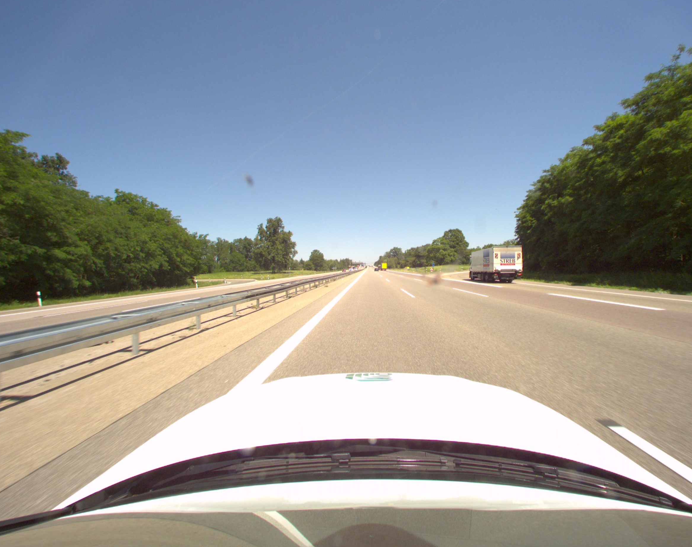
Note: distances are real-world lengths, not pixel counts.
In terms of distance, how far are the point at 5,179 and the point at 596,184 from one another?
50.9 m

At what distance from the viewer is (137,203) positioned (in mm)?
45588

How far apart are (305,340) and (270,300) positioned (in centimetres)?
898

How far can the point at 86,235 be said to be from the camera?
3697 centimetres

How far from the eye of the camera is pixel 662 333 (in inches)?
237

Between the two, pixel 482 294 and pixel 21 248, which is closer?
pixel 482 294

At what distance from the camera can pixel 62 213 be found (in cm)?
2698

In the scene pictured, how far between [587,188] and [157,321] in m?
37.8

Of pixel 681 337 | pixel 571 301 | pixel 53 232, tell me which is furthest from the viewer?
pixel 53 232

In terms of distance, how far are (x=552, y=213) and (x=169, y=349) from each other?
39909 millimetres

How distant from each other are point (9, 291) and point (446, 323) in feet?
124

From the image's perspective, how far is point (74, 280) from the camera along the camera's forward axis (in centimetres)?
2884

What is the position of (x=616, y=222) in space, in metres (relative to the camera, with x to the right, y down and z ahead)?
(22.70, -4.16, 22.33)

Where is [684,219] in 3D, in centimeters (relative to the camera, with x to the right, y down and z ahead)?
(2361, -370, 1828)

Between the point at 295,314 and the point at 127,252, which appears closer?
the point at 295,314

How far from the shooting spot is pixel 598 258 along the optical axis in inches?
1070

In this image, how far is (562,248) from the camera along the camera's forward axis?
3109 centimetres

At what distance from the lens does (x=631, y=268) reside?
24.9 metres

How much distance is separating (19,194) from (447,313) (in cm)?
3210

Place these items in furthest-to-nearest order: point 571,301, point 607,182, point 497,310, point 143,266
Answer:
1. point 143,266
2. point 607,182
3. point 571,301
4. point 497,310

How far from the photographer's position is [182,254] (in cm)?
4699

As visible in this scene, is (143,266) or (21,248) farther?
(143,266)

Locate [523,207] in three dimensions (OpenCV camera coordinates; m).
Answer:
(26.91, -9.92, 41.29)
